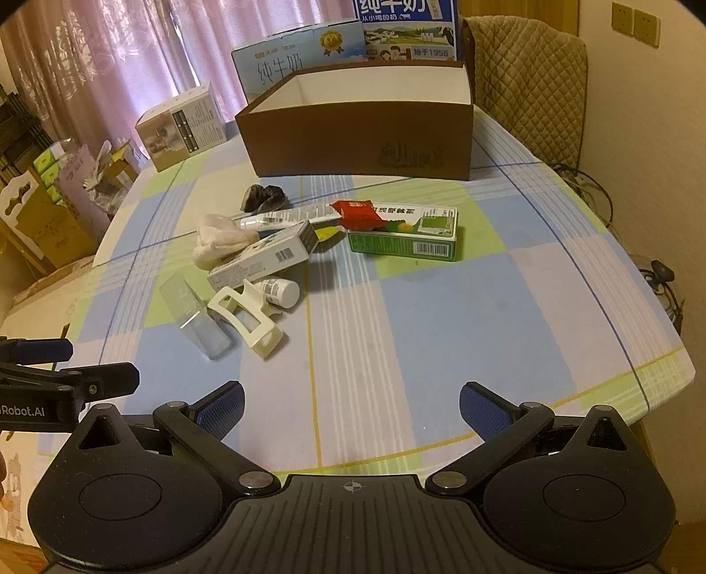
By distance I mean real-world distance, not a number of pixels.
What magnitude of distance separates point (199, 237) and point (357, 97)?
17.68 inches

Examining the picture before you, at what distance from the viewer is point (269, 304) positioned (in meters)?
0.329

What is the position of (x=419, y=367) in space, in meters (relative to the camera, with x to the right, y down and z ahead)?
(0.057, 0.052, 0.275)

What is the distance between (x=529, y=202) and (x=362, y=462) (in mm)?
371

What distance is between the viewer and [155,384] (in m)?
0.304

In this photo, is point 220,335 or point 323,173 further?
point 323,173

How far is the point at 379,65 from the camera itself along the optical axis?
498mm

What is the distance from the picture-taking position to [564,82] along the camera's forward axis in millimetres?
627

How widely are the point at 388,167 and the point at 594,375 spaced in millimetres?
367

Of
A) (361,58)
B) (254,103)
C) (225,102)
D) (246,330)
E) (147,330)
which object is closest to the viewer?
(246,330)

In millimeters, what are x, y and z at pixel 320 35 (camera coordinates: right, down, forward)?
(-65, -541, 493)

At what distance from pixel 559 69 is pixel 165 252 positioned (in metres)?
1.043

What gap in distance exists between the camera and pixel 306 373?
28.9cm

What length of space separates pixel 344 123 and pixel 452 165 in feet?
0.507

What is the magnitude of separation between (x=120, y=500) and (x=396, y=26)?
2.614ft

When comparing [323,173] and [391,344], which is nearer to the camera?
[391,344]

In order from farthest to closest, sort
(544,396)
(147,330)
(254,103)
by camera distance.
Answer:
(254,103) → (147,330) → (544,396)

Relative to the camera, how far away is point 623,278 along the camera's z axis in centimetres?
28.3

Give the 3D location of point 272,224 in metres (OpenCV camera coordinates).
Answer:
(-0.099, -0.100, 0.393)

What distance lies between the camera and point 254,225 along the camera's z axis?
393mm

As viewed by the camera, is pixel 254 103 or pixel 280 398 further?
pixel 254 103

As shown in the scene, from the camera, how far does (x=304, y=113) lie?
1.271 feet

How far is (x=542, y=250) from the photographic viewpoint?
325mm
